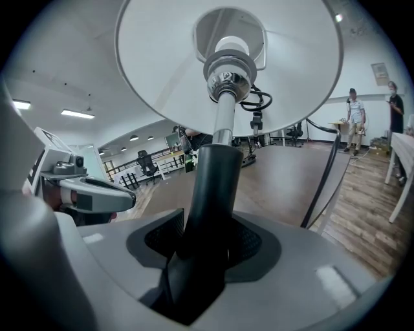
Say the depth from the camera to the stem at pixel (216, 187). The stem at pixel (216, 187) sits about 7.3 cm away.
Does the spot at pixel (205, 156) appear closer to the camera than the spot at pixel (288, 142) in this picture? yep
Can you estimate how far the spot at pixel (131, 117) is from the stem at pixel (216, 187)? My estimate is 442.1 cm.
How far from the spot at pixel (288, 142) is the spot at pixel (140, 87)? Roughly 422.2 cm.
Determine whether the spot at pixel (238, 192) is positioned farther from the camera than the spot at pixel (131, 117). nope
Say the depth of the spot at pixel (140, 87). Close to 10.5 cm.
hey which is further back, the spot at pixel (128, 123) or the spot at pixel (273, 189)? The spot at pixel (128, 123), I'd say.
